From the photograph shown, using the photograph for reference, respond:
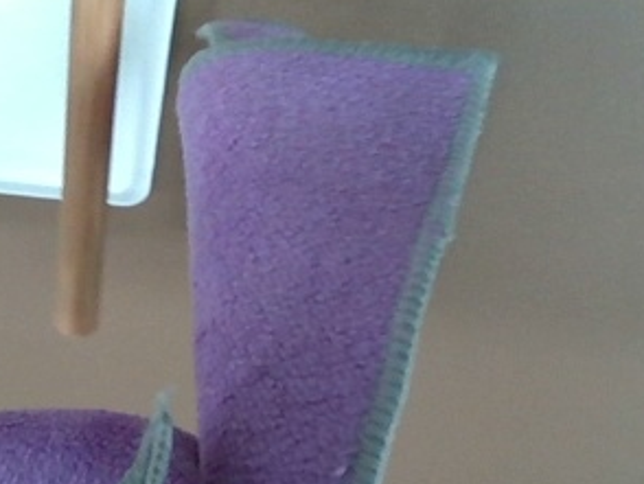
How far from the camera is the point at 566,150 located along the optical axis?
0.39m

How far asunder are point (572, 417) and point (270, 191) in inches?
13.70

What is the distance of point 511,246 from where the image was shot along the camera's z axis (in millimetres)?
416

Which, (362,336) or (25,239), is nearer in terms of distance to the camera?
(362,336)

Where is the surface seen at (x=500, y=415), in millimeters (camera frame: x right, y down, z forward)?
(96, 95, 475)

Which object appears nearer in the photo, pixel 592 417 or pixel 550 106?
pixel 550 106

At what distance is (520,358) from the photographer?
17.94 inches

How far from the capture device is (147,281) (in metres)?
0.39

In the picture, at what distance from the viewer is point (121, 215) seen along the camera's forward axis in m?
0.37

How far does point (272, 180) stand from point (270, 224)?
12 millimetres

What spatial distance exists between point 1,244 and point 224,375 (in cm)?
23.4

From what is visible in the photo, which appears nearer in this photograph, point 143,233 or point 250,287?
point 250,287

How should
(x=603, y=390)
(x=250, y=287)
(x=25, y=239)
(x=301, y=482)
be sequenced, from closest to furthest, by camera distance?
(x=301, y=482) < (x=250, y=287) < (x=25, y=239) < (x=603, y=390)

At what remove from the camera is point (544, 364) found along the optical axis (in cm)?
46.1

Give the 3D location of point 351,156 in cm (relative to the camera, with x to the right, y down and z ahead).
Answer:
(0.6, -1.9, 19.4)

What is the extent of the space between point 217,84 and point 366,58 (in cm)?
3.7

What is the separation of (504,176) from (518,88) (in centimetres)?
4.1

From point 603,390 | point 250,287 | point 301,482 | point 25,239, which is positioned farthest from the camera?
point 603,390

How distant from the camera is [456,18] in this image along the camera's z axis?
35.2 cm

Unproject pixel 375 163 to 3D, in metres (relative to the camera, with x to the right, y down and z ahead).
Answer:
(0.011, -0.017, 0.193)

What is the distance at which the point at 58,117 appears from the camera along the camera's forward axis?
0.34 meters

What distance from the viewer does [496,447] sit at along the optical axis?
0.49m

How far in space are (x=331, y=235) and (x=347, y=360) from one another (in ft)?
0.10
